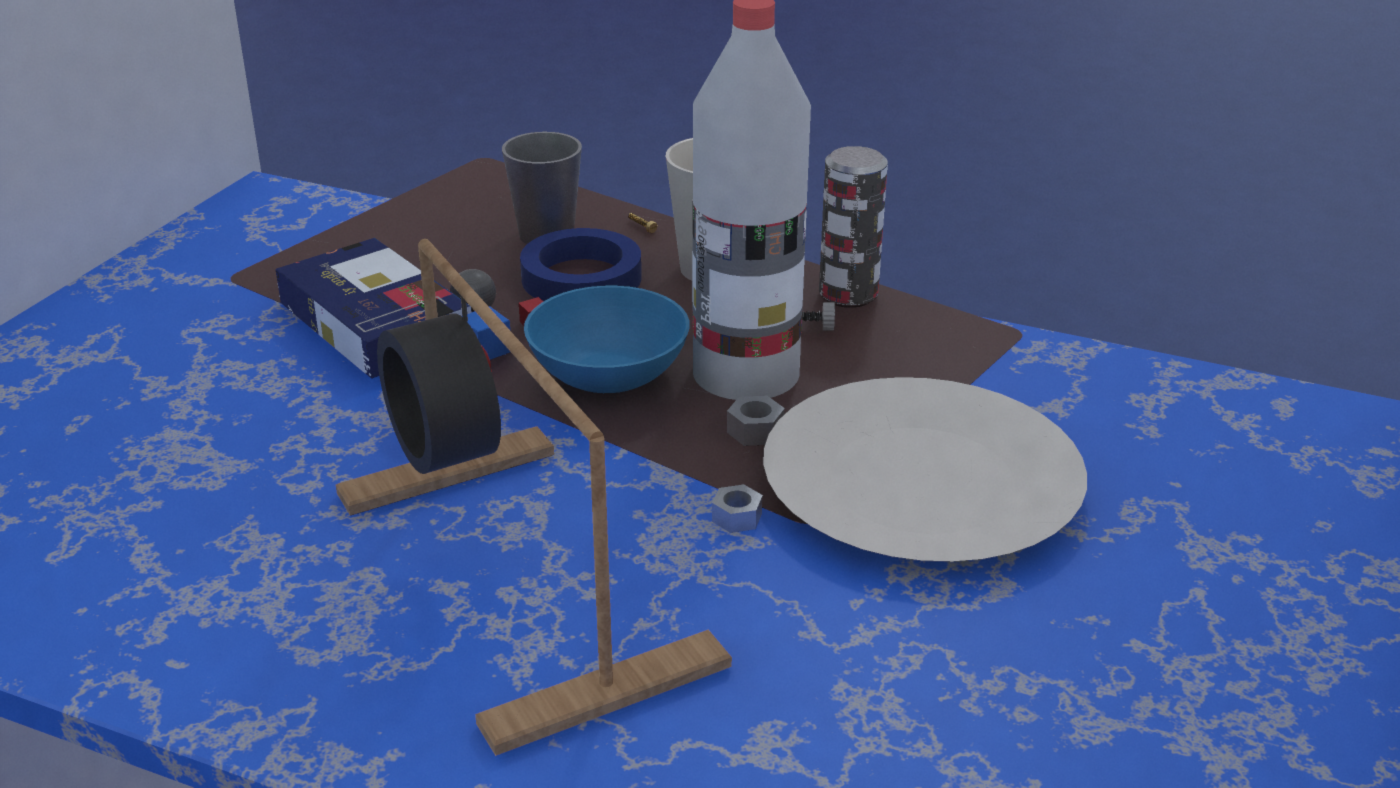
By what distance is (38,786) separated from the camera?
1.523 meters

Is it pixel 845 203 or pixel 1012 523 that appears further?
pixel 845 203

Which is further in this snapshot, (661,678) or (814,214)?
(814,214)

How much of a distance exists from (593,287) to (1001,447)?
368 mm

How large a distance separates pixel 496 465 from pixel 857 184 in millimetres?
395

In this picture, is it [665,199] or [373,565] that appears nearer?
[373,565]

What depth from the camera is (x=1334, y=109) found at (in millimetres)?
3812

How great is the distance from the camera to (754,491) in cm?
111.7

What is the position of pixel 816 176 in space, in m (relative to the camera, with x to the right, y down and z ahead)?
(0.259, -0.483, 3.470)

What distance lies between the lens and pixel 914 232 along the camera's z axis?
3.235 metres

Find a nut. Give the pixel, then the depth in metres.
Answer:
(753, 419), 1.189 metres

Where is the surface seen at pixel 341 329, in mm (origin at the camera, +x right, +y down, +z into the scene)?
(-296, -53, 1291)

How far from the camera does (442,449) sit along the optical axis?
100.0 centimetres

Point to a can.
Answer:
(852, 226)

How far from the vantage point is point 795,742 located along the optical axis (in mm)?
930

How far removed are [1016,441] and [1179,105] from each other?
9.535ft

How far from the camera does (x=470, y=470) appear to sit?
115.0 cm

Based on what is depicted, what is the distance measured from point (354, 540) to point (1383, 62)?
12.291ft

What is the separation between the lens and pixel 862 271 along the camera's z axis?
1.358 m
